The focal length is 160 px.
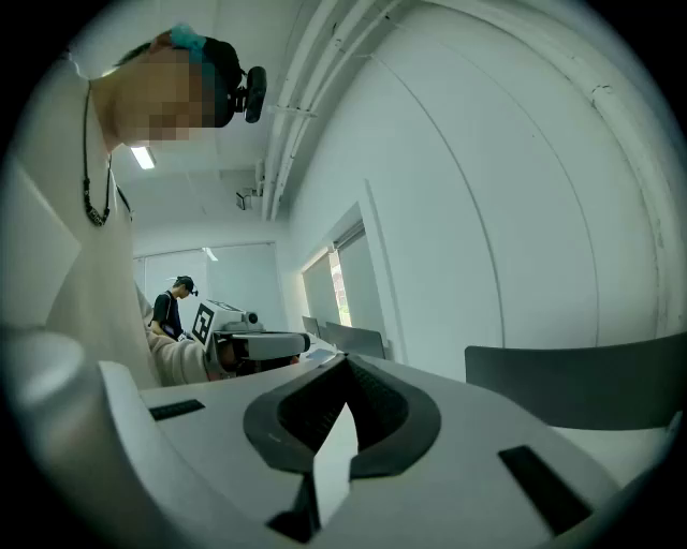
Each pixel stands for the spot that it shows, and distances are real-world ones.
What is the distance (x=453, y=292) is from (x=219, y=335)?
0.677m

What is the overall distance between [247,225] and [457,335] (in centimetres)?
294.0

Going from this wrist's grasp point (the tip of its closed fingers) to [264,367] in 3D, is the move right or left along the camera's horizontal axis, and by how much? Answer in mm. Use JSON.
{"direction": "left", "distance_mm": 109}

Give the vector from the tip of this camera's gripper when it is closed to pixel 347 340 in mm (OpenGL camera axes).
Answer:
(13, -421, -1004)

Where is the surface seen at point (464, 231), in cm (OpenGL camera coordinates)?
(40.7, 15.0, -47.9)

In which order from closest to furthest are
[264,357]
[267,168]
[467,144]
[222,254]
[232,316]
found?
[264,357], [232,316], [467,144], [267,168], [222,254]

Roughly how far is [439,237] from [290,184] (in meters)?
2.522

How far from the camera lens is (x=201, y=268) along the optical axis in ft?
6.110

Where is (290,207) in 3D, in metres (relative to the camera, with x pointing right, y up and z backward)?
(-0.980, 1.172, -2.635)

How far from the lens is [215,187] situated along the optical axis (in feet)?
6.897

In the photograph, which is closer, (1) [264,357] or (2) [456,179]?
(1) [264,357]

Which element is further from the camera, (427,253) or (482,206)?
(427,253)

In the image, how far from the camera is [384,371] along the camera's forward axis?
8.4cm

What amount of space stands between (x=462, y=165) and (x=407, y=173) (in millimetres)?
257

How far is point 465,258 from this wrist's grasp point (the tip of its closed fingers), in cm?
57.8

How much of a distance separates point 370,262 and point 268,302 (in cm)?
182.8

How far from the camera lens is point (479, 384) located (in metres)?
0.347

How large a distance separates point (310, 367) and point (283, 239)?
2.856 m

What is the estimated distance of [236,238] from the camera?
223.1cm

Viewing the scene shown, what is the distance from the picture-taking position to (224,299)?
6.498ft

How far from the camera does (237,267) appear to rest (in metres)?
2.170

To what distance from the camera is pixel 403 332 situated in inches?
30.54

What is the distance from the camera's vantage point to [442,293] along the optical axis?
577 millimetres

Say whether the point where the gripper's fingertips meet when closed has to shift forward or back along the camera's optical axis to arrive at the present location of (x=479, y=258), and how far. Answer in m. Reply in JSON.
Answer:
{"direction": "forward", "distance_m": 0.340}

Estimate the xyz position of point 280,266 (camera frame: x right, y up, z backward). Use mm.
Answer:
(-1073, 128, -2538)

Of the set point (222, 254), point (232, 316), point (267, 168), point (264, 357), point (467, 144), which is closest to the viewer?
point (264, 357)

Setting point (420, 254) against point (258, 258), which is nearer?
point (420, 254)
